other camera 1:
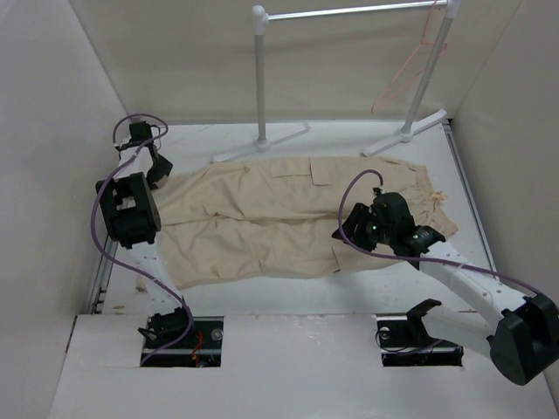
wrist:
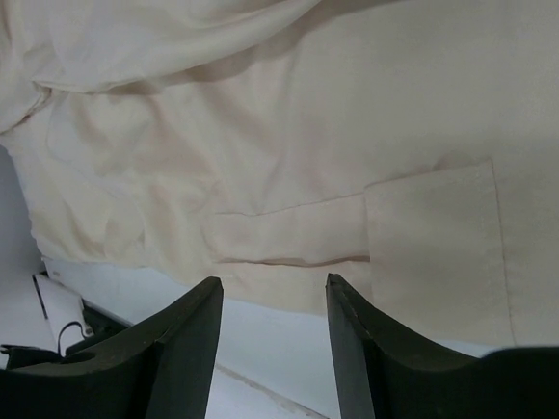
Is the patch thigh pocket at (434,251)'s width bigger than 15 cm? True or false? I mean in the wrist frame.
false

